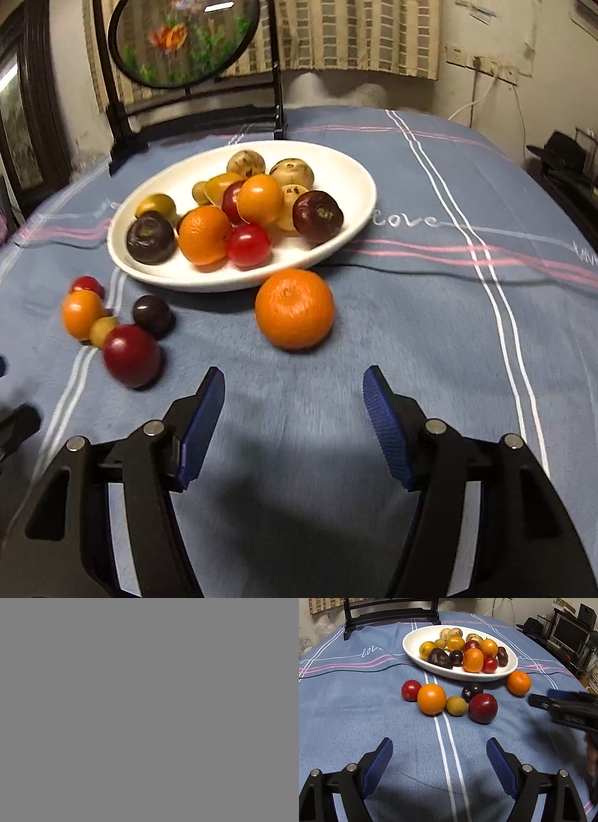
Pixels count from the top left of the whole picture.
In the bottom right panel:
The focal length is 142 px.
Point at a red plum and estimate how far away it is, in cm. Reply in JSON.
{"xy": [483, 709], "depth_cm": 16.8}
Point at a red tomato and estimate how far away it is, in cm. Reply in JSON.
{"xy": [411, 690], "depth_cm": 18.8}
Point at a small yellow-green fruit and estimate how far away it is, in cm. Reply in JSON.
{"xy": [456, 706], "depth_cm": 17.9}
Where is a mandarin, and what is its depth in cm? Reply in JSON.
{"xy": [519, 683], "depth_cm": 21.3}
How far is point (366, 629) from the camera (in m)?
0.422
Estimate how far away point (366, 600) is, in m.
0.766
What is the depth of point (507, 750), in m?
0.154
